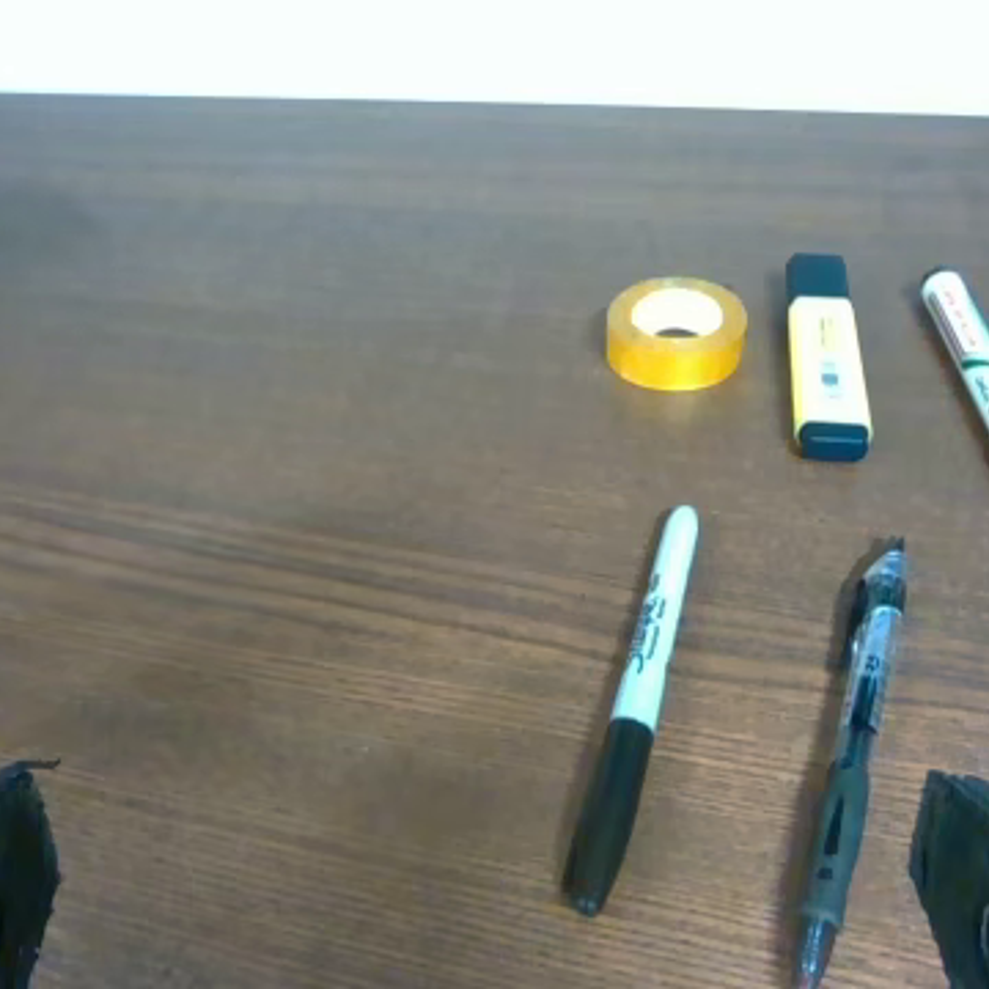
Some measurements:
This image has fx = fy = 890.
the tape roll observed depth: 36.2 cm
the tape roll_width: 5.2 cm
